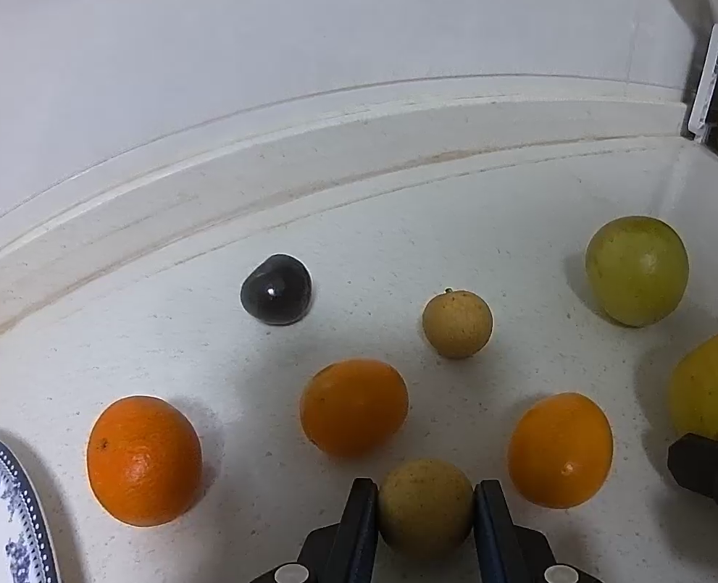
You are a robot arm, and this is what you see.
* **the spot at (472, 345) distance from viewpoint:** 6.2 inches
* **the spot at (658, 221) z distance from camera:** 6.2 inches
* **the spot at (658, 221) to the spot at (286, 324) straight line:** 6.6 inches
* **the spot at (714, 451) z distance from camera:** 3.7 inches
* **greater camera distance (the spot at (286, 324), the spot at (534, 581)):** the spot at (286, 324)
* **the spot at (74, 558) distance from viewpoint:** 4.4 inches
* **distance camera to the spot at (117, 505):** 4.2 inches
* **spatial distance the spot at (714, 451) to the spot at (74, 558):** 8.4 inches
